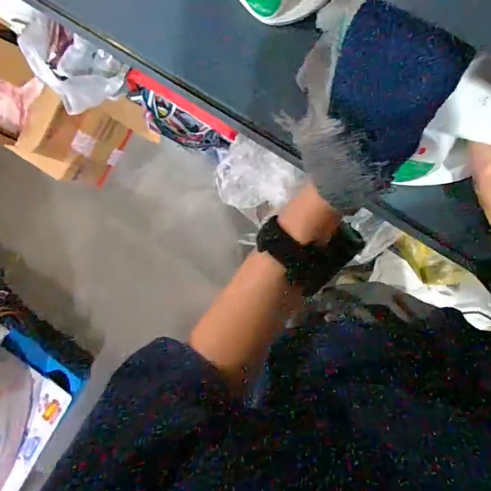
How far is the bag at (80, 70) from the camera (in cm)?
76.7
